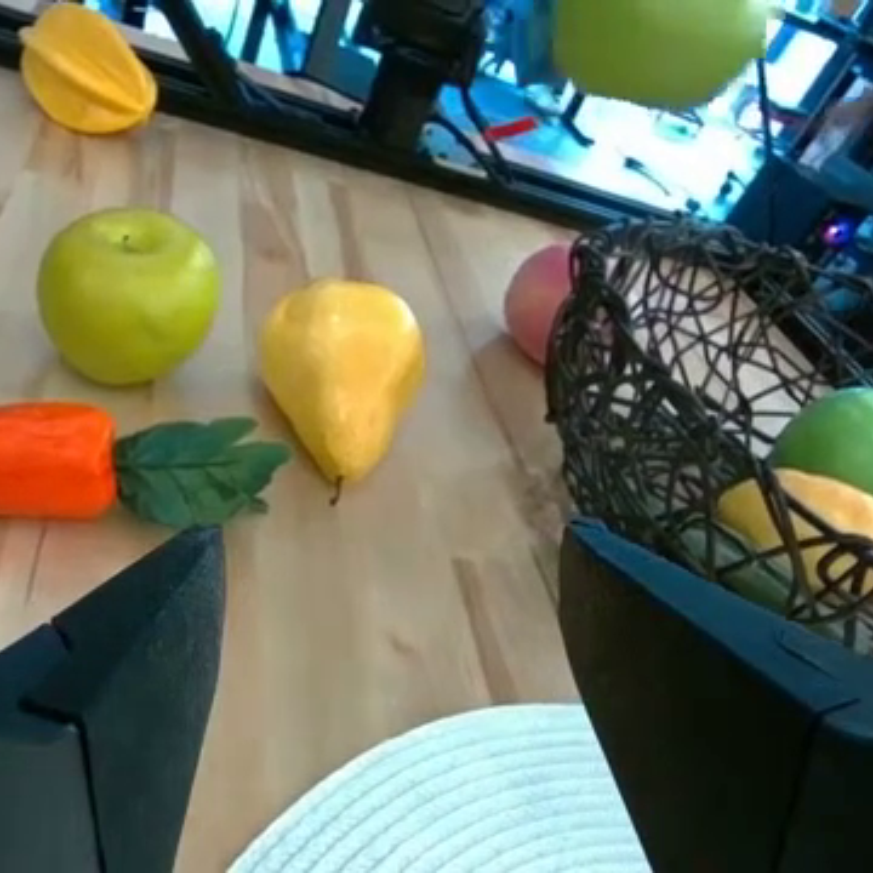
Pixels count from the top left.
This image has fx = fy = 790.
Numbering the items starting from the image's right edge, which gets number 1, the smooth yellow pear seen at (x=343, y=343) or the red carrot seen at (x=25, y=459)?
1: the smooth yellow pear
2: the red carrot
1
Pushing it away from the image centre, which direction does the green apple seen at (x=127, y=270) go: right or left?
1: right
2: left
2
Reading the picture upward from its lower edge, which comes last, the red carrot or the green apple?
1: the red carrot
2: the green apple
2
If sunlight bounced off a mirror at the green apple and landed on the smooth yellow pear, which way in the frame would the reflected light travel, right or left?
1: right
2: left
1
